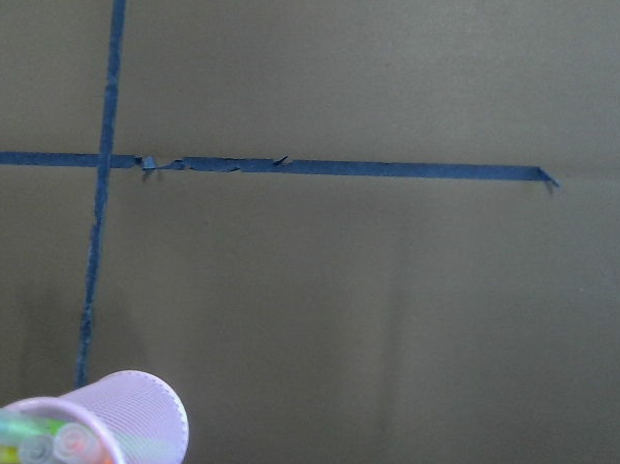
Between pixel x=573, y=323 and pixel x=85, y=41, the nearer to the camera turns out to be pixel x=573, y=323.
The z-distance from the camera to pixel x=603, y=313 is 0.31 m.
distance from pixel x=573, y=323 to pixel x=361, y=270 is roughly 0.14 m
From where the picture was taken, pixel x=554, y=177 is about 0.32 m away.
